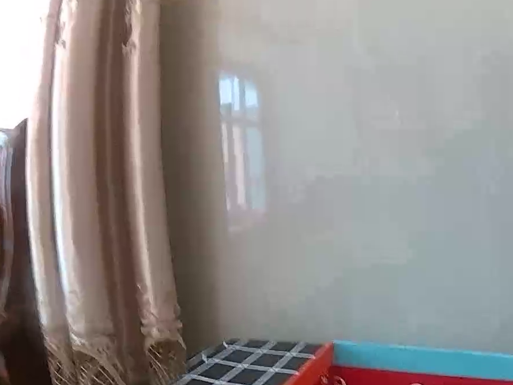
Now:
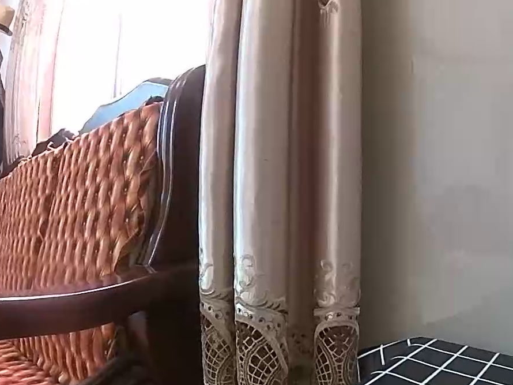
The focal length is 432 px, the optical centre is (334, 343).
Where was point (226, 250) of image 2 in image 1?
[57, 287]
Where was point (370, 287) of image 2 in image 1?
[191, 299]
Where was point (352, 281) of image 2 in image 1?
[167, 298]
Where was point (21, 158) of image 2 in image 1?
out of view
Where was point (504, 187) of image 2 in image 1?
[294, 189]
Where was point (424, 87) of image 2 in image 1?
[220, 107]
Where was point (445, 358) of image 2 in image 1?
[251, 355]
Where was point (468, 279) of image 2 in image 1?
[273, 279]
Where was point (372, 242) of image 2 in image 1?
[187, 258]
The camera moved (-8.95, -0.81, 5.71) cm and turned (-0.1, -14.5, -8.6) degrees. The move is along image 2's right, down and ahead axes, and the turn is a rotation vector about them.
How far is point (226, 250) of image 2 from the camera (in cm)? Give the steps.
Match in image 1: (57, 287)
Lens distortion: too large to triangulate
Depth ≈ 49.8 cm
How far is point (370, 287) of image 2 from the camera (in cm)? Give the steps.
Match in image 1: (191, 299)
Lens distortion: too large to triangulate
Depth ≈ 59.5 cm
